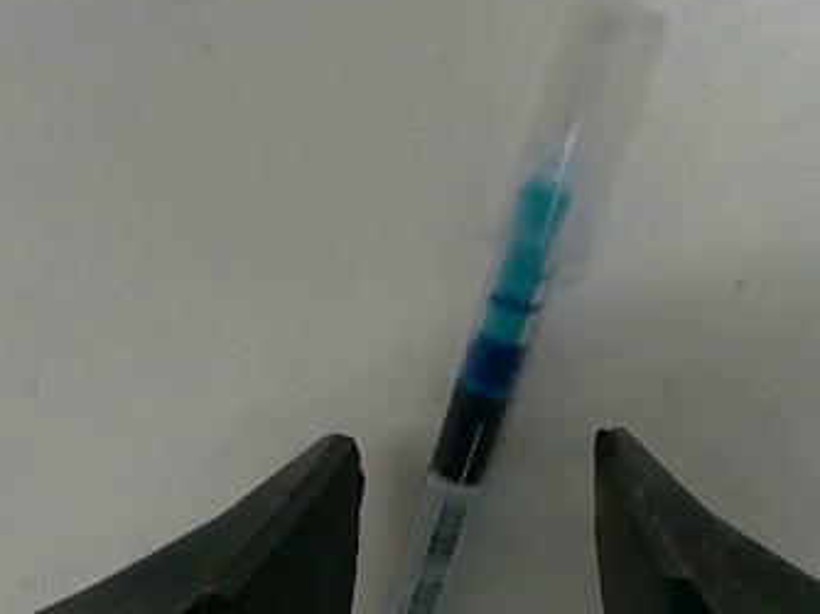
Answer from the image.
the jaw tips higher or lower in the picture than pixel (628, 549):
higher
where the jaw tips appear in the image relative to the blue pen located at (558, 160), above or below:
below
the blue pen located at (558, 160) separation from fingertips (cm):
4.8
